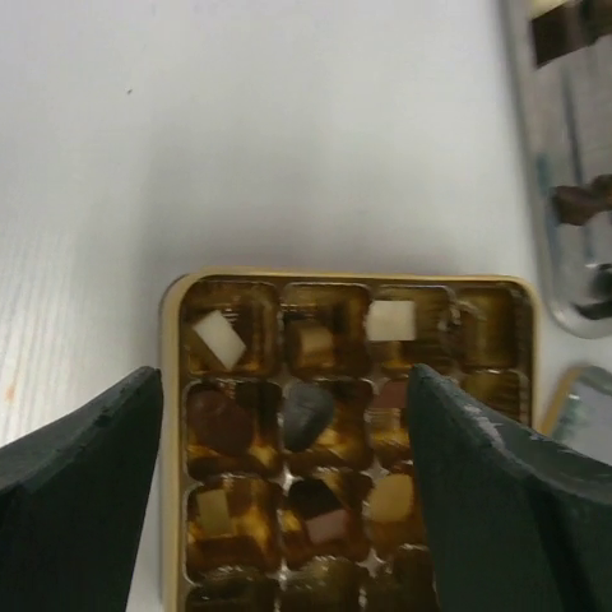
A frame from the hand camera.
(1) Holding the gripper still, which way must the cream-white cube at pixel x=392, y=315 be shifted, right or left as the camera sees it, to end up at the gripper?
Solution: left
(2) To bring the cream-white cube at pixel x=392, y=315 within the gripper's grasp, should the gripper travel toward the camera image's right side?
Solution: yes
